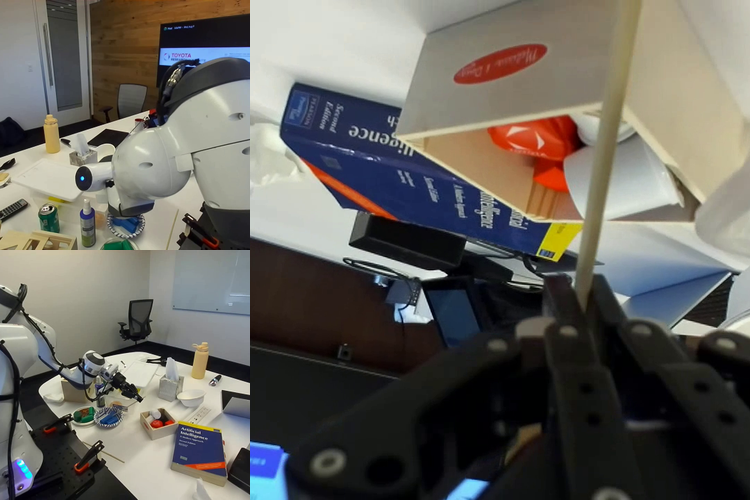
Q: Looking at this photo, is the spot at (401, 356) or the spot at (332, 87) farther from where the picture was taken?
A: Of the spot at (401, 356) and the spot at (332, 87), the one with the larger depth is the spot at (401, 356).
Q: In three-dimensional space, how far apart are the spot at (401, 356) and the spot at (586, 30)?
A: The actual distance between the spot at (401, 356) and the spot at (586, 30) is close to 160.7 cm.
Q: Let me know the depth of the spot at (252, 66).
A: In camera coordinates, the spot at (252, 66) has a depth of 37.2 cm.
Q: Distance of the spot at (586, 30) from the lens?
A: The spot at (586, 30) is at a depth of 20.5 cm.
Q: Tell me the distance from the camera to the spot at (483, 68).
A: The range from the camera to the spot at (483, 68) is 24.0 cm.
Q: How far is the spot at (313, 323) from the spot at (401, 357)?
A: Measured point to point, the spot at (313, 323) and the spot at (401, 357) are 31.0 cm apart.
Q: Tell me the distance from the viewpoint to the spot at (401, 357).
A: In camera coordinates, the spot at (401, 357) has a depth of 170.4 cm.
